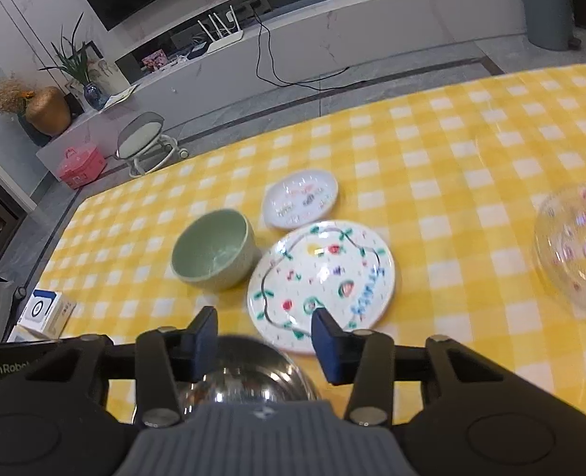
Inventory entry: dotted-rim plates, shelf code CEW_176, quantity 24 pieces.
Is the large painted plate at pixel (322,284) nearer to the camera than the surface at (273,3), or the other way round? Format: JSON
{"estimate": "large painted plate at pixel (322,284)"}
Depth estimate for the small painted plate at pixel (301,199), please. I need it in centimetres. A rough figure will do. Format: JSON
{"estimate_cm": 42}
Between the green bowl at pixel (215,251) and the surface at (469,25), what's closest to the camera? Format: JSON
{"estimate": "green bowl at pixel (215,251)"}
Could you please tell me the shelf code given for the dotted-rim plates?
The shelf code is CEW_176.
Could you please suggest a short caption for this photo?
Tableware on a yellow checked cloth
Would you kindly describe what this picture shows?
A dark gripper reaches over a table with a yellow checked cloth, on which there are several plates and a green cup-like object, with a model sailboat and a potted plant in the background.
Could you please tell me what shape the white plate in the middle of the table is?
The white plate is round.
